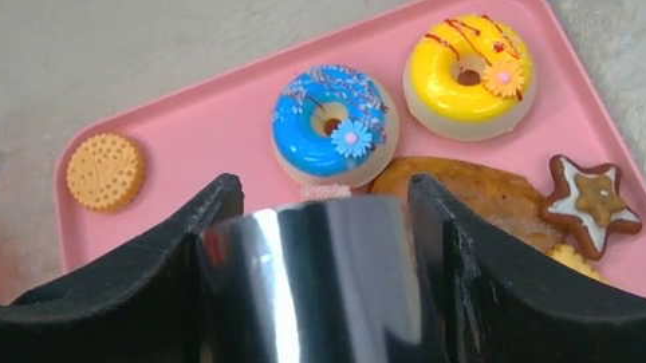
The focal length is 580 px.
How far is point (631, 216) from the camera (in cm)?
27.6
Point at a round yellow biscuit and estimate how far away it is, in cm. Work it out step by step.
Position in the image: (105, 173)
Edge pixels: (94, 210), (116, 134)
Apparent size = √((116 − 94)² + (210 − 134)²) = 79 px
Physical size ≈ 4.6 cm
Depth = focal length × physical size ÷ apparent size = 580 × 4.6 ÷ 79 = 33.8 cm
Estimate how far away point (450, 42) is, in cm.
30.5
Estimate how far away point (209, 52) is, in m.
0.372
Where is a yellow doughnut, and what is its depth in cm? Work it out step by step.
Position in the image: (468, 73)
Edge pixels: (405, 77), (534, 77)
Apparent size = 534 − 405 = 129 px
Physical size ≈ 6.5 cm
Depth = focal length × physical size ÷ apparent size = 580 × 6.5 ÷ 129 = 29.2 cm
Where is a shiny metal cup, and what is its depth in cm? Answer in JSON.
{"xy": [326, 334], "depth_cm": 8.9}
